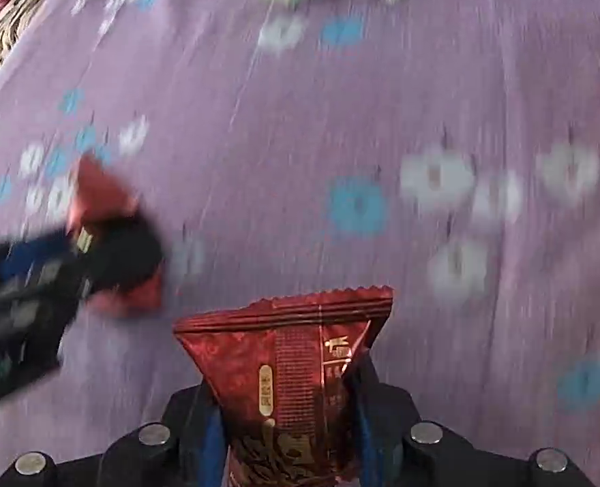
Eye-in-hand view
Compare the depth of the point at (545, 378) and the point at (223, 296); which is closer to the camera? The point at (545, 378).
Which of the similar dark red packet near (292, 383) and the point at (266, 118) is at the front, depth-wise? The similar dark red packet near (292, 383).
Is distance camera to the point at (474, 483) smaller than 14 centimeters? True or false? True.
